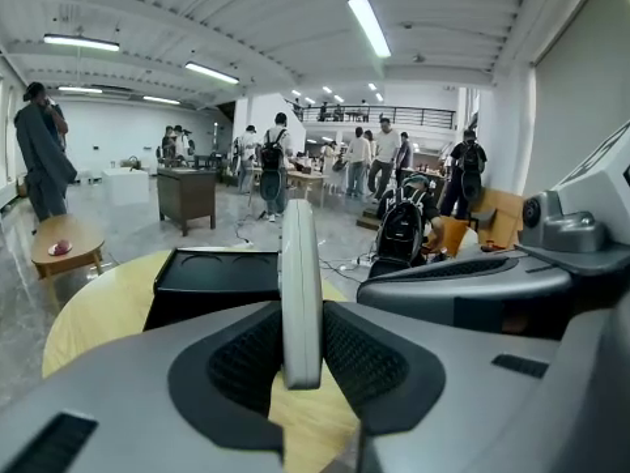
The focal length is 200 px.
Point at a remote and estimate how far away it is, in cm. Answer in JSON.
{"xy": [301, 292], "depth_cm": 10.2}
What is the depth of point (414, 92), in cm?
375.0
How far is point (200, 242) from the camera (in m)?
2.169
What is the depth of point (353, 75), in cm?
346.8
